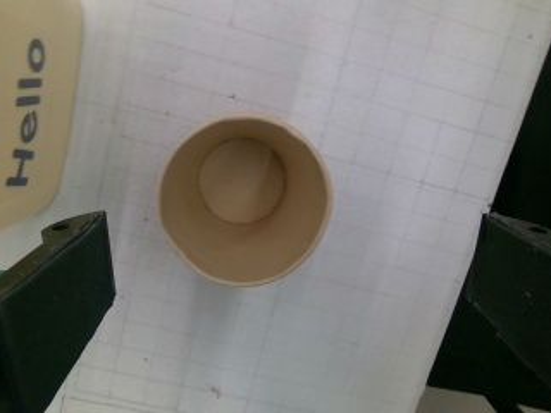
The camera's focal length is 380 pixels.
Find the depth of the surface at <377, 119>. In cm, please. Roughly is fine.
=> ~24 centimetres
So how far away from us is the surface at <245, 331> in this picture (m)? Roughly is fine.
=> ~0.25 metres
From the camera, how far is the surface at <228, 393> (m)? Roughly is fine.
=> ~0.26 metres
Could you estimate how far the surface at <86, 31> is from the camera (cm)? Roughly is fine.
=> ~21 centimetres
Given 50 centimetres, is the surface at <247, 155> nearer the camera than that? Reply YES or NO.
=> YES
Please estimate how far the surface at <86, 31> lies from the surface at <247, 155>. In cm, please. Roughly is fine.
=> ~12 centimetres
